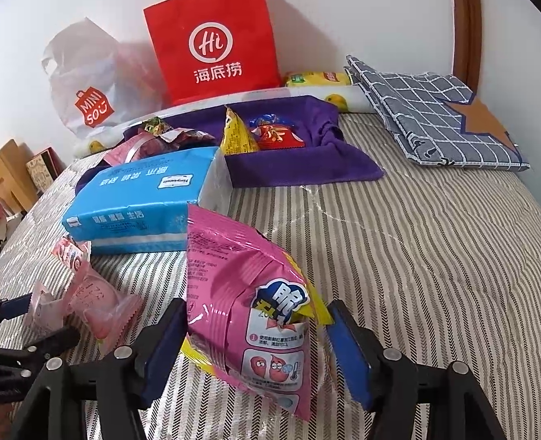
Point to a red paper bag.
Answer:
(211,39)

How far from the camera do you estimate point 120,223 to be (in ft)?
0.594

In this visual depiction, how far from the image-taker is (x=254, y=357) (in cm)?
9.1

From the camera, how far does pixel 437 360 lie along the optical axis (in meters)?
0.113

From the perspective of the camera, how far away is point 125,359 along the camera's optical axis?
6.2cm

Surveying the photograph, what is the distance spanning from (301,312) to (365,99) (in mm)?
410

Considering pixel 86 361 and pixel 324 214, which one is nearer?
pixel 86 361

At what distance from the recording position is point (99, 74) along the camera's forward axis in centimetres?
35.3

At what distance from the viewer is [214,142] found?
1.137 feet

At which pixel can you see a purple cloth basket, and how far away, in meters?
(294, 169), 0.246 meters

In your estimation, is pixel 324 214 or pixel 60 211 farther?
pixel 60 211

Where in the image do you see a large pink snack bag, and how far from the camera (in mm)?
(253, 288), 99 mm

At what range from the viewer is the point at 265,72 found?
0.407 meters

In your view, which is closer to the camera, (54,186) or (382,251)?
(382,251)

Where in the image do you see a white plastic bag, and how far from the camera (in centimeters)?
(85, 83), 35.3 centimeters

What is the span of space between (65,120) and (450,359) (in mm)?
766

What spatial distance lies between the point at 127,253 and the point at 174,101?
0.375 m

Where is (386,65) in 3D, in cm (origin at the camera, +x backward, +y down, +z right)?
(-46.3, -36.4, 27.3)

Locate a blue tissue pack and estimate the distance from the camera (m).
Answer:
[146, 202], 0.170 m

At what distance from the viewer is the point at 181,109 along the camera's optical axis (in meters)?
0.411

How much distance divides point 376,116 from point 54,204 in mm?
595

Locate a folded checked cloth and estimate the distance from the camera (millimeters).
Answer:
(433, 116), 312 millimeters

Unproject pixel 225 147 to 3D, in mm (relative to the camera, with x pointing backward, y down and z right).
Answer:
(-261, -79, -47)
